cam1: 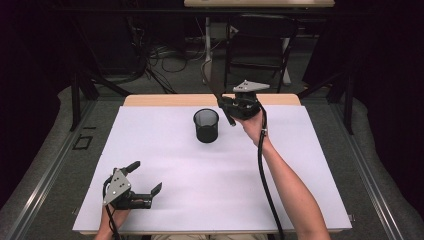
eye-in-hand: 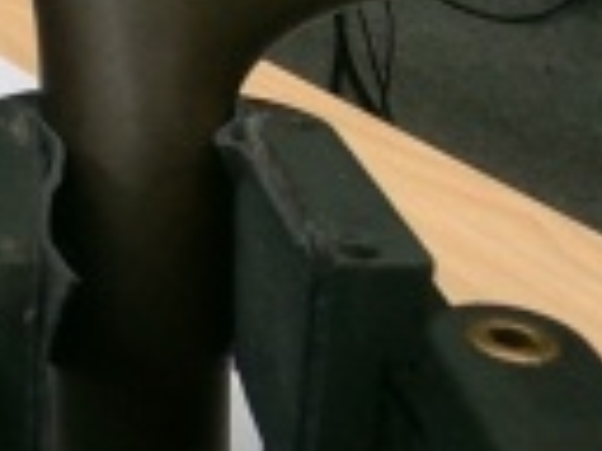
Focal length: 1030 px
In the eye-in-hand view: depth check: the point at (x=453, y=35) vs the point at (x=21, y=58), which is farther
the point at (x=453, y=35)
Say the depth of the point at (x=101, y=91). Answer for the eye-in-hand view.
8.2 centimeters
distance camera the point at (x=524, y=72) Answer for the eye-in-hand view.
151.5 centimeters
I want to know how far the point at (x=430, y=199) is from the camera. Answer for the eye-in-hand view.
41.9 centimeters
